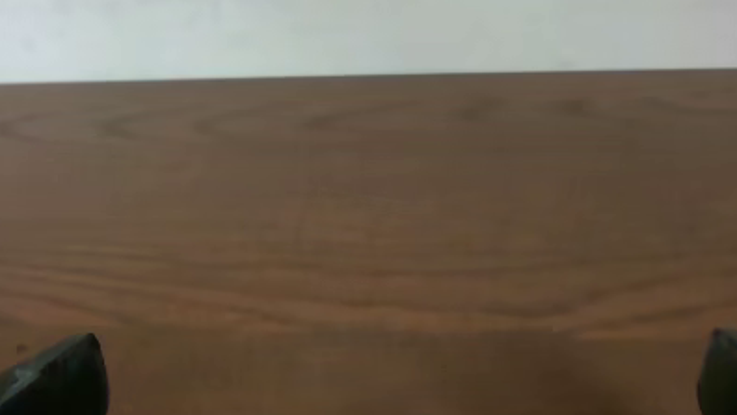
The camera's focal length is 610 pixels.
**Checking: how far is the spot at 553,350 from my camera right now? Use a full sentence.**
The distance between the lens and the spot at 553,350 is 311 mm.

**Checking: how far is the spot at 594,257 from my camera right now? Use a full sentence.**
The distance between the lens and the spot at 594,257 is 364 mm.

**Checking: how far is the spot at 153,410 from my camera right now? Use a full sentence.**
The distance between the lens and the spot at 153,410 is 304 mm.

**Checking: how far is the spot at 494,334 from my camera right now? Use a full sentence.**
The distance between the lens and the spot at 494,334 is 323 mm.

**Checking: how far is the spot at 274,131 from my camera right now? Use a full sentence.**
The distance between the lens and the spot at 274,131 is 533 mm.

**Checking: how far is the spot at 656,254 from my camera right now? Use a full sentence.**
The distance between the lens and the spot at 656,254 is 360 mm.

